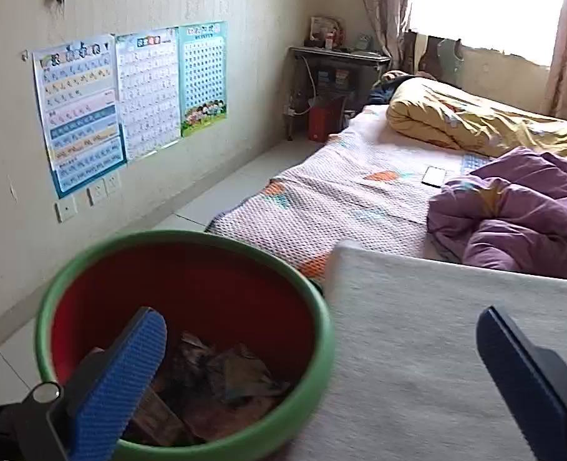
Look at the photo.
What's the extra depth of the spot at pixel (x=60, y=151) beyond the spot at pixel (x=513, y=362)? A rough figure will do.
1.2 meters.
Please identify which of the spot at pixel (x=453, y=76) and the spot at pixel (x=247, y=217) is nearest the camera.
The spot at pixel (x=247, y=217).
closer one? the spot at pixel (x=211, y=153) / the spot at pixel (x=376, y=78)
The spot at pixel (x=211, y=153).
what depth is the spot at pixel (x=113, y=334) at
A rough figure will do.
0.4 meters.
